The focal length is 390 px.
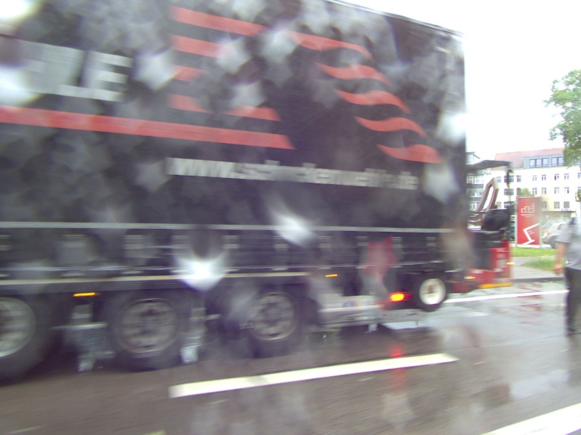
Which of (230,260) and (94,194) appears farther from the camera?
(230,260)

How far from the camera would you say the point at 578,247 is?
5.36 m

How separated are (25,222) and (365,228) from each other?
11.5ft

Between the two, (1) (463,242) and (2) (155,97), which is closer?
(2) (155,97)

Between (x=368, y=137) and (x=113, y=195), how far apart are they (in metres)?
2.84

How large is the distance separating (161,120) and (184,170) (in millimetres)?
516

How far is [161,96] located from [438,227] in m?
3.72

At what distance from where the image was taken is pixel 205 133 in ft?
13.1

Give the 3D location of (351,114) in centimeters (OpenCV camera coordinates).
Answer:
(72, -117, 457)

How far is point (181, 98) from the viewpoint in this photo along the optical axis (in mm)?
3889

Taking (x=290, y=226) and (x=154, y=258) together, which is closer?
(x=154, y=258)

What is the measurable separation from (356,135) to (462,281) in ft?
9.41

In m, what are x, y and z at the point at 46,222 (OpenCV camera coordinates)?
(-2.21, 0.04, 3.49)

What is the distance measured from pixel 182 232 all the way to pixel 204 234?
8.7 inches

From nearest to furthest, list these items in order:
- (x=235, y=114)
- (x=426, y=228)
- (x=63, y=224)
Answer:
(x=63, y=224), (x=235, y=114), (x=426, y=228)

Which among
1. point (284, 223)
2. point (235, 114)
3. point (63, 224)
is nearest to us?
point (63, 224)

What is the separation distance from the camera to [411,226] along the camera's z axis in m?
5.00

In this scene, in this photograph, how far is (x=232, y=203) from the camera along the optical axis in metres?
4.07

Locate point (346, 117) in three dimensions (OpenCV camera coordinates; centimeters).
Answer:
(65, -112, 452)

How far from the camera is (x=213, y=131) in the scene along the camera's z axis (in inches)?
158

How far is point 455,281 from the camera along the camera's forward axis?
554cm

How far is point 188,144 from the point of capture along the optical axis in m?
3.92

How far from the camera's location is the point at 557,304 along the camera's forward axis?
5.49m
